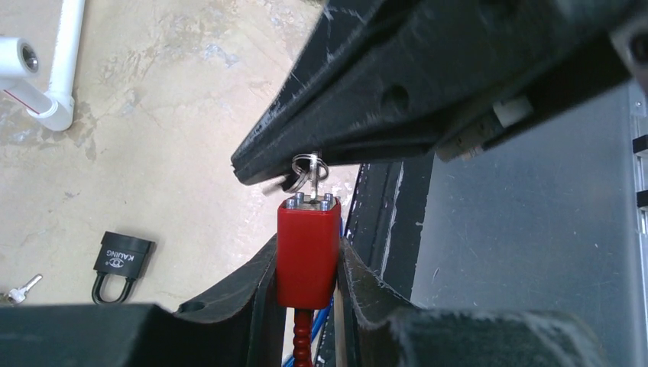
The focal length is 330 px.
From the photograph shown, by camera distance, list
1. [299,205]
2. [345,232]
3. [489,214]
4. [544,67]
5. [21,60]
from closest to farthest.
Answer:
[544,67], [299,205], [21,60], [345,232], [489,214]

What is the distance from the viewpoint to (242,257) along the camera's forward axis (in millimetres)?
447

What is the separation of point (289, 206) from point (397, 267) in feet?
1.341

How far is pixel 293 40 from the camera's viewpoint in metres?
0.568

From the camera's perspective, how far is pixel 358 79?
8.7 cm

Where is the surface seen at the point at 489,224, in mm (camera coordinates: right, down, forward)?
(257, 61, 523)

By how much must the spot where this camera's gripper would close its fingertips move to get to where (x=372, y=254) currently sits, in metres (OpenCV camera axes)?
(0.071, 0.075, 0.328)

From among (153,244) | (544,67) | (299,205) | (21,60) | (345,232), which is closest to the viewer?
(544,67)

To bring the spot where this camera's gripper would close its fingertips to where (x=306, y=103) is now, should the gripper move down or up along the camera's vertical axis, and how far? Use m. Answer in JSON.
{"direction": "up", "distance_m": 0.050}

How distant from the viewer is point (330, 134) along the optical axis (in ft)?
0.321

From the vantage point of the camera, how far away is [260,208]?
0.471m

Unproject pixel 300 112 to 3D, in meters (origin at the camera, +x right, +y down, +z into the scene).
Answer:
(-0.009, -0.024, 0.105)

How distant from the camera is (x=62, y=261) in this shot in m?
0.406

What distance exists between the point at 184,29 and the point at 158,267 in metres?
0.380

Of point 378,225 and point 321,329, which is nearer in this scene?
point 321,329

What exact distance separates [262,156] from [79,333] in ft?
0.298

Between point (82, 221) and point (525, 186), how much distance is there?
2.206 feet

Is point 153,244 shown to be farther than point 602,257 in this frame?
No

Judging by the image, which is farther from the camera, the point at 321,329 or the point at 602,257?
the point at 602,257

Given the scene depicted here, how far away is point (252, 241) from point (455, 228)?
1.013 feet

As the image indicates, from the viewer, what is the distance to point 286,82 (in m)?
0.104

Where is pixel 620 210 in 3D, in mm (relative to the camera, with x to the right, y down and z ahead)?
(519, 43, 578)

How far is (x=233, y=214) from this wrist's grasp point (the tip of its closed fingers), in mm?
338

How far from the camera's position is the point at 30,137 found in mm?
442

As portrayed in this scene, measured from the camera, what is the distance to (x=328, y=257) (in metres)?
0.096

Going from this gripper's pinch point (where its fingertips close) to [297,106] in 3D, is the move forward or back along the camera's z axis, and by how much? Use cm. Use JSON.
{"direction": "back", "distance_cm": 4.4}

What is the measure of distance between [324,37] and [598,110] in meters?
0.772
